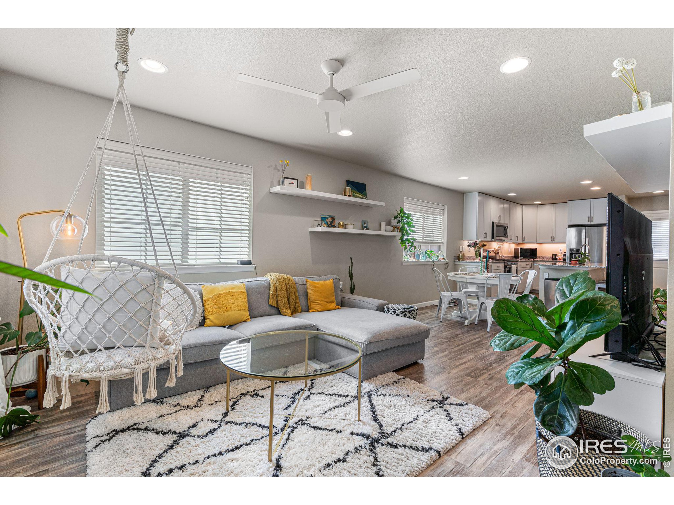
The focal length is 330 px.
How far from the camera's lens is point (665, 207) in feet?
22.3

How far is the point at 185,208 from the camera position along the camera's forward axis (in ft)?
11.6

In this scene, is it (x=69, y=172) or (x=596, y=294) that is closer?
(x=596, y=294)

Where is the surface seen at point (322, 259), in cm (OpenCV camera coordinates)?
(-20, 9, 468)

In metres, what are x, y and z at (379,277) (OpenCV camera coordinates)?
(0.70, 0.41, 5.54)

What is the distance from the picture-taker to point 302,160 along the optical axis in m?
4.41

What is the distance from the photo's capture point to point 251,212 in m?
3.95

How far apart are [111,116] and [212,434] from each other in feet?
6.10

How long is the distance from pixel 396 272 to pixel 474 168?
209 centimetres

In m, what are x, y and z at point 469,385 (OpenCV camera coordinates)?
(1.11, 1.11, 2.79)

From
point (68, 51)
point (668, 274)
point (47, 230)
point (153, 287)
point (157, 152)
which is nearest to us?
point (668, 274)

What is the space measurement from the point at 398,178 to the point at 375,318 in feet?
10.6

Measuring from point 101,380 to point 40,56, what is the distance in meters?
2.30

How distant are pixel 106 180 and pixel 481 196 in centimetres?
661

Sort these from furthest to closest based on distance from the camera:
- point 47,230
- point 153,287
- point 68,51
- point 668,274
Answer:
point 47,230, point 68,51, point 153,287, point 668,274

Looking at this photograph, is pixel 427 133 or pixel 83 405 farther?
pixel 427 133

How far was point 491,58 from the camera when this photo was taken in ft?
7.32

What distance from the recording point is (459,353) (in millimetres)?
3623

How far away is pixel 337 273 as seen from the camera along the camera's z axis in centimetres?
490

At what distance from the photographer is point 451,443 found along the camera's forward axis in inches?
76.3

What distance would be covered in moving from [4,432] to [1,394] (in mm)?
263

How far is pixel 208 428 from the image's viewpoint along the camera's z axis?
2.05 m
